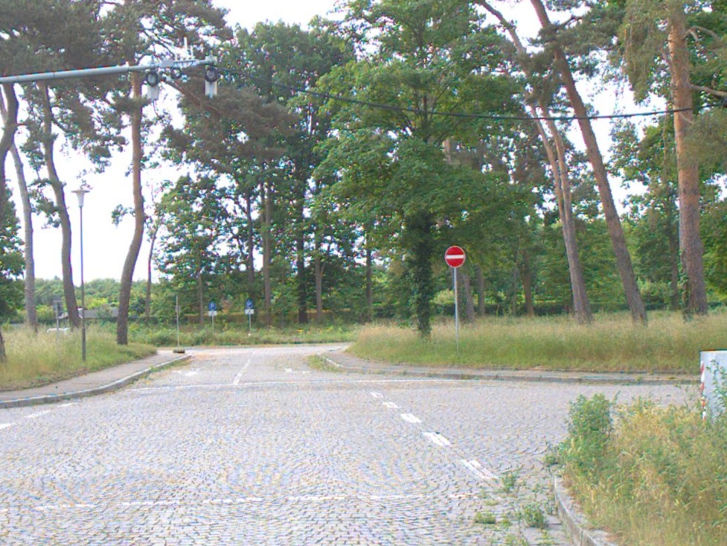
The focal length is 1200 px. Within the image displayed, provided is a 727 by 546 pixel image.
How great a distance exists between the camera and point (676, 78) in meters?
33.3

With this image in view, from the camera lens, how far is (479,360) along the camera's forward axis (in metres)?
33.7

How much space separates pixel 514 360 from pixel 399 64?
1264 centimetres

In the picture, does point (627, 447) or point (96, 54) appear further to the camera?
point (96, 54)

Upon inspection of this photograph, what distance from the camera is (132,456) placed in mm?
13628

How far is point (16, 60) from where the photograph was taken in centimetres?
2792

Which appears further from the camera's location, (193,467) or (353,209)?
(353,209)

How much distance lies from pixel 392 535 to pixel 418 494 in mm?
1803

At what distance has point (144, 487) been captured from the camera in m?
10.9

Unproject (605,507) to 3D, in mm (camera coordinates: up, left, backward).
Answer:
(-1525, -1651, -8239)

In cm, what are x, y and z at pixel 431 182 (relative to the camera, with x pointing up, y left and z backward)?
(272, -214, -3810)

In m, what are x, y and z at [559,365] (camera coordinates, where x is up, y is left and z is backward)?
(-2.28, -5.06, -31.14)

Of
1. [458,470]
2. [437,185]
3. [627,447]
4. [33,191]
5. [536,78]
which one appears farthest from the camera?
[33,191]

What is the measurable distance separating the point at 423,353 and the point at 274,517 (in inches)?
1111

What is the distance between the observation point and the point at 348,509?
31.4 feet

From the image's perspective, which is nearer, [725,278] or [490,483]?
[490,483]

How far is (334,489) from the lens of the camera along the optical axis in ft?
34.8

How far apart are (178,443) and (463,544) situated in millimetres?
7287

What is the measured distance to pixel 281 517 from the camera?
29.8 ft

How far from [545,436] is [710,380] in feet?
18.2

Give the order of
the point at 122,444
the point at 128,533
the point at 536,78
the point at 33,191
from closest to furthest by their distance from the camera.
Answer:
the point at 128,533, the point at 122,444, the point at 536,78, the point at 33,191

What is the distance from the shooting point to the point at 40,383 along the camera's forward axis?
1170 inches

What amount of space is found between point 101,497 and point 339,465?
114 inches
